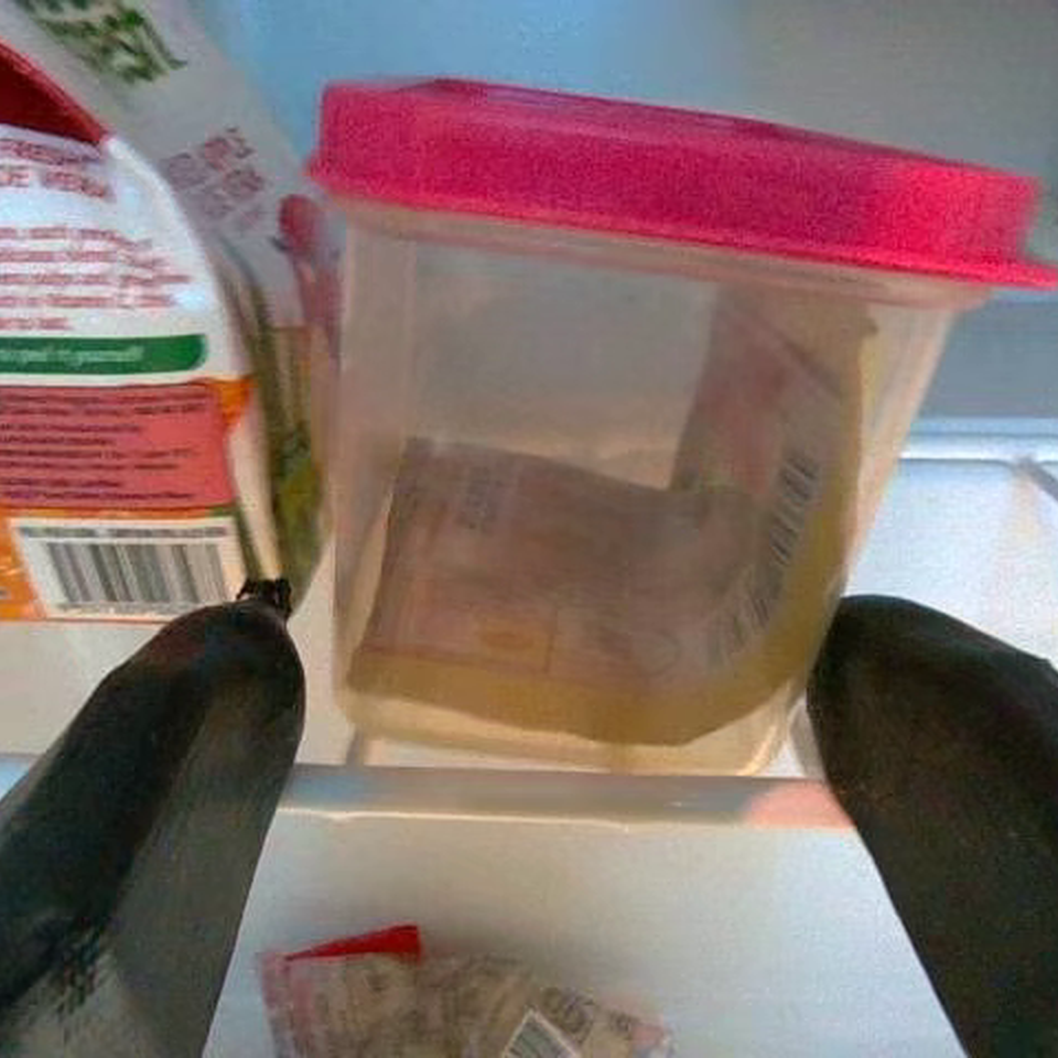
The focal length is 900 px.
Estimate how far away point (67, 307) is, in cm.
10.6
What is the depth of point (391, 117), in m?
0.072
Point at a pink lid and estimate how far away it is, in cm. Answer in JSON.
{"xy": [547, 159], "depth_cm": 7.0}
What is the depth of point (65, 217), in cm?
10.4
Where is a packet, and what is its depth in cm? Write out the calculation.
Position in the image: (42, 373)
Opposite edges: (55, 45), (55, 618)
Apparent size = 618 - 45 = 573 px
True size ≈ 7.6 cm
Distance = focal length * true size / apparent size = 900 * 7.6 / 573 = 11.9 cm
